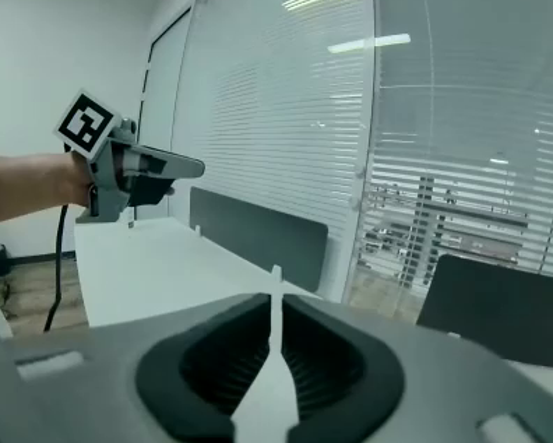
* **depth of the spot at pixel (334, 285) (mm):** 646
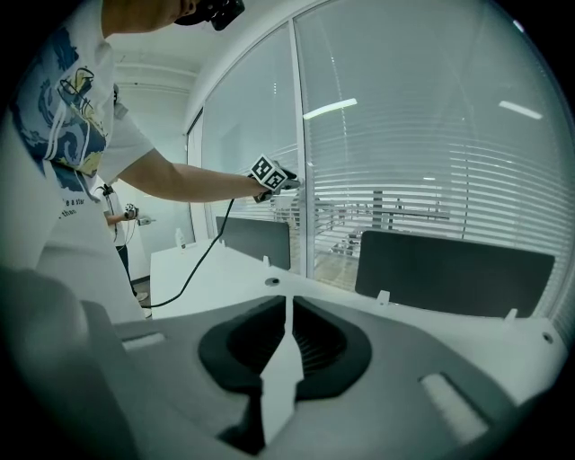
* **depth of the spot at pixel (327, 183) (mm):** 490
